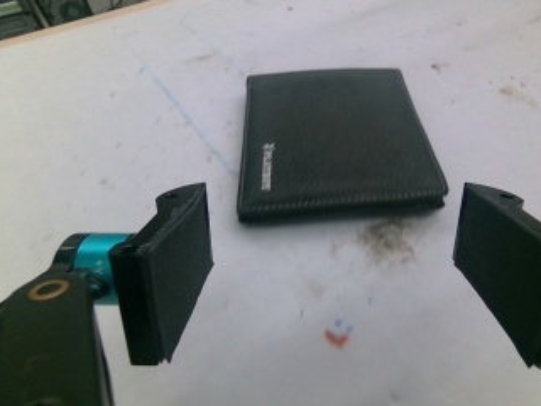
Range to the black wallet at column 335, row 142? Report lengths in centimeters.
18.9 cm

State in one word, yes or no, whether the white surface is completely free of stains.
No

Does the point at column 249, row 132 or the point at column 283, row 252 sit farther from the camera?
The point at column 249, row 132

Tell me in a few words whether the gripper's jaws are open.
Yes, they are open.

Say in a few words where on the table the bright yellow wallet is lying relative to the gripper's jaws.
The wallet is black, not yellow; it's beyond the jaws.

